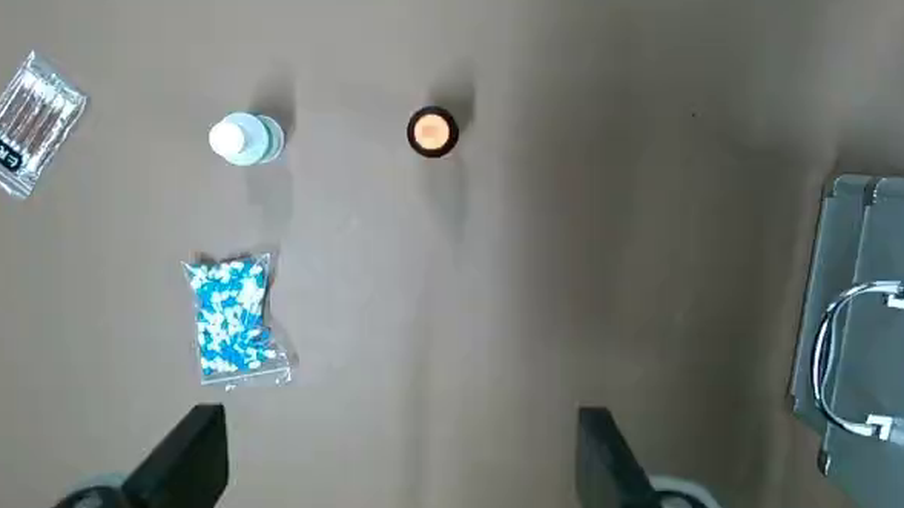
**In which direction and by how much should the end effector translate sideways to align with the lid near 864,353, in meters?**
right 0.330

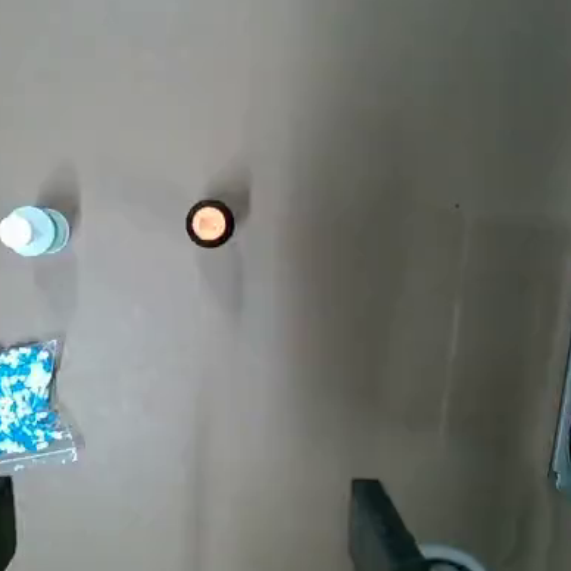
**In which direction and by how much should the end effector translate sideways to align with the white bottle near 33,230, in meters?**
left 0.162

